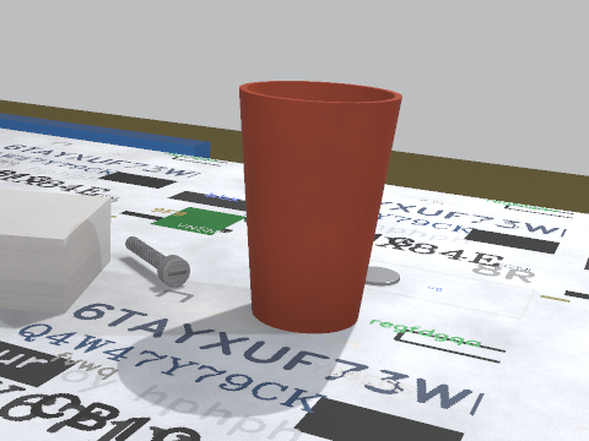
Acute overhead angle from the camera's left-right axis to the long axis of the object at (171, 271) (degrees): 56
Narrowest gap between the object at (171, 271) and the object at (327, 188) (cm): 3.8
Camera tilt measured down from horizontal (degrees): 16
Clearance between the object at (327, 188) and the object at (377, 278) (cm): 3.1
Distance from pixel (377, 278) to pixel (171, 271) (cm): 10.8
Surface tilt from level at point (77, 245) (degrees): 90
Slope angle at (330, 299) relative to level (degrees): 84
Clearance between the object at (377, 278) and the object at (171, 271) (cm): 8.7
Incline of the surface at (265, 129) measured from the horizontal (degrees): 84
